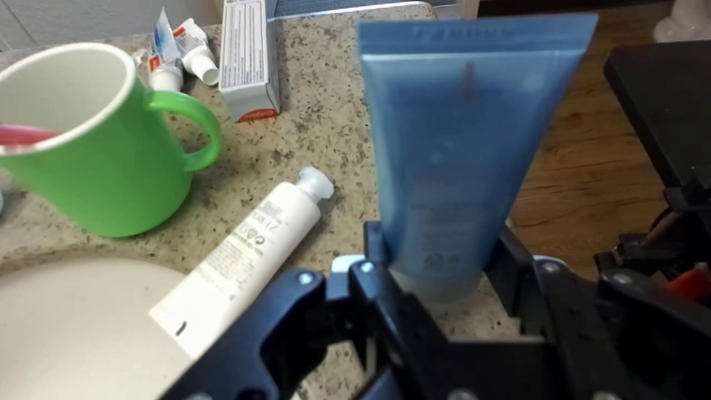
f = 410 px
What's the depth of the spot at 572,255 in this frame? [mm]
1185 millimeters
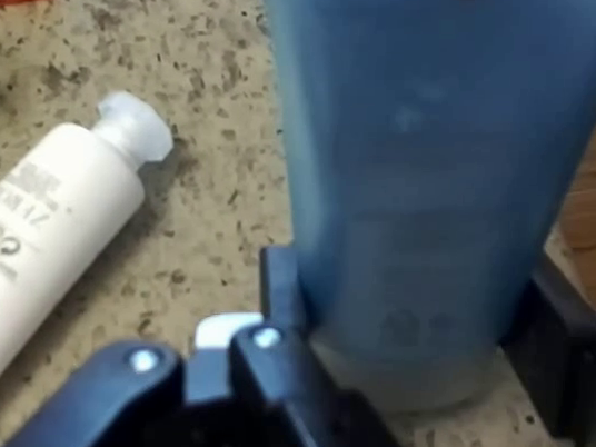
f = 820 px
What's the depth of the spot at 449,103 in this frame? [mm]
109 millimeters
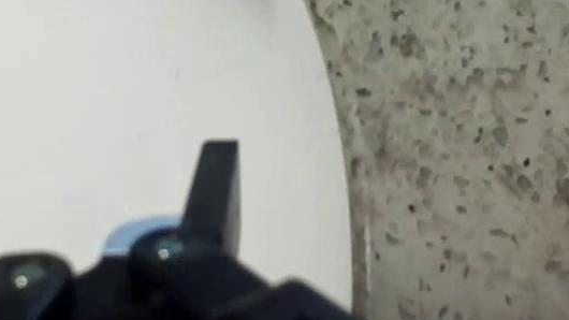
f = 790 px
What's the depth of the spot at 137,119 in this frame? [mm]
218 millimeters
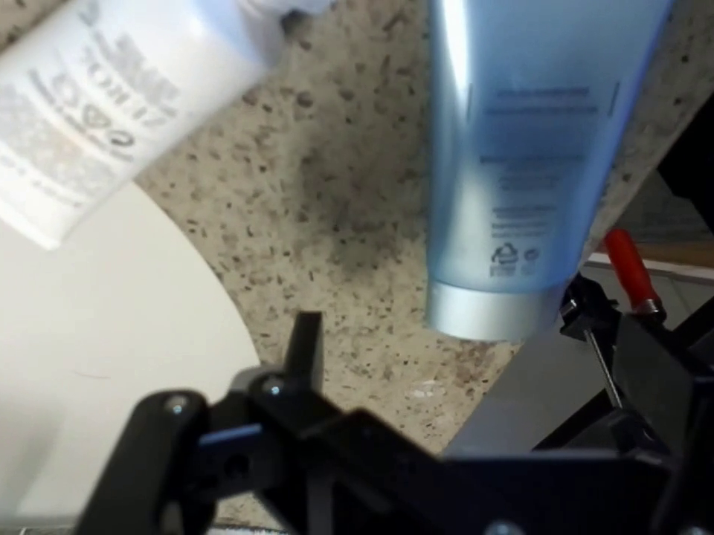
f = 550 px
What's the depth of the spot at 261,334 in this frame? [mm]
211 millimeters
